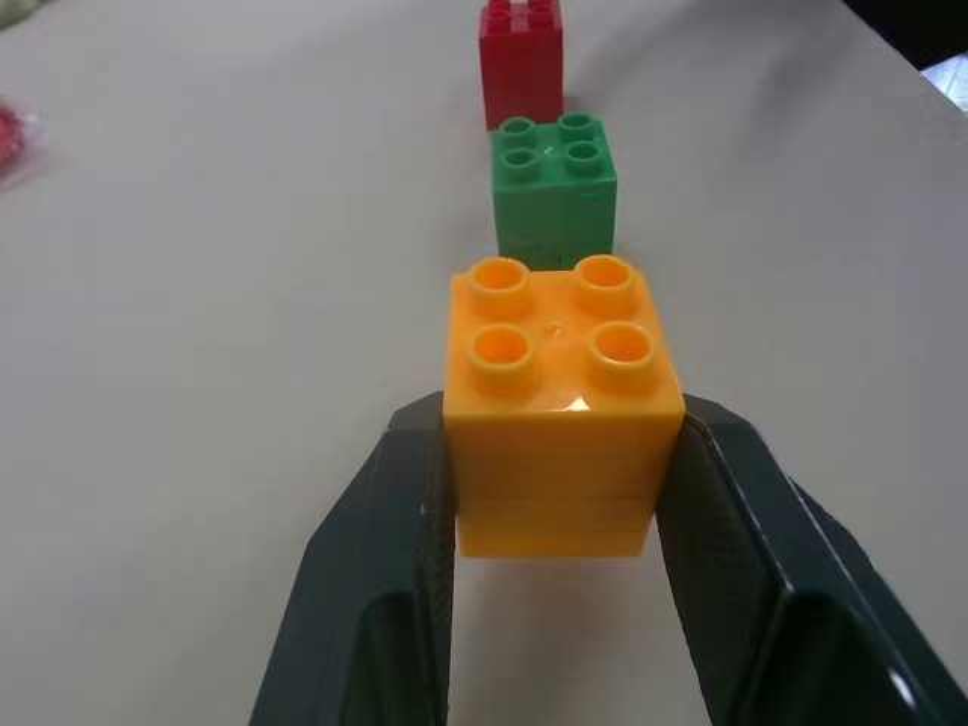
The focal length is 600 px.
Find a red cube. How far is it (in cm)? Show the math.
Pixel: (521, 61)
Edges: (480, 65), (563, 65)
Apparent span = 563 - 480 = 83 px
Physical span ≈ 3.0 cm
Depth = focal length * physical span / apparent span = 600 * 3.0 / 83 = 21.7 cm
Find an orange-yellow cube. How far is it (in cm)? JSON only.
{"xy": [558, 401], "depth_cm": 8.0}
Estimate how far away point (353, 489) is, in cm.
6.9
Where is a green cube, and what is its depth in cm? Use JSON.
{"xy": [552, 189], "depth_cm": 15.3}
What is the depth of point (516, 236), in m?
0.163
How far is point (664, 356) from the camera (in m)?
0.084
